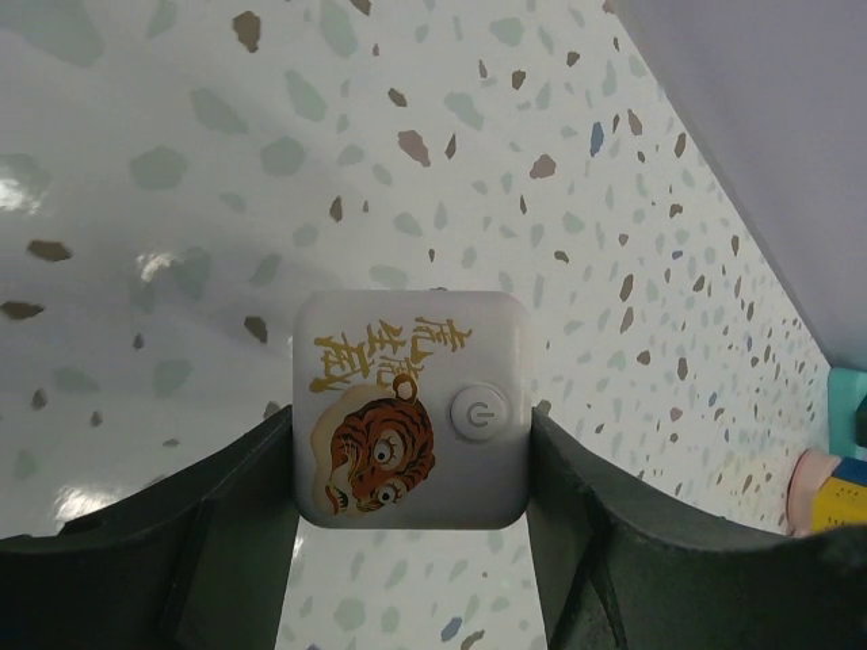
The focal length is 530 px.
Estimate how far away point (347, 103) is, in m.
0.222
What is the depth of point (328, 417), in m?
0.117
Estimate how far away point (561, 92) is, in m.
0.302
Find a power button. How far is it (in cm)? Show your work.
Location: (480, 412)
Endpoints: (454, 425), (503, 400)
Size in pixels = √((503 − 454)² + (425 − 400)²) = 55 px
Physical size ≈ 1.2 cm
Distance from the camera = focal length × physical size / size in pixels = 530 × 1.2 / 55 = 11.6 cm
